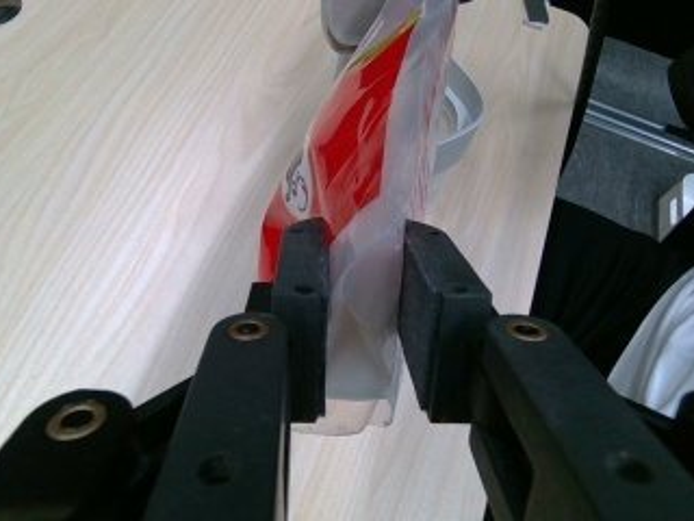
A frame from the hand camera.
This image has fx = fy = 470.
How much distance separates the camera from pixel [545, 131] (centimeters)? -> 41.9 cm
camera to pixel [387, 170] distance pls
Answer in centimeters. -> 11.3 cm
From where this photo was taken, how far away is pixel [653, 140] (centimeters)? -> 124.9 cm
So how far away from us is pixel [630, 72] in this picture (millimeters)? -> 1344 mm
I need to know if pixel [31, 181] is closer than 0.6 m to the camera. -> yes
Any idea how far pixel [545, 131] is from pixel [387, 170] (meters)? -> 0.359 m
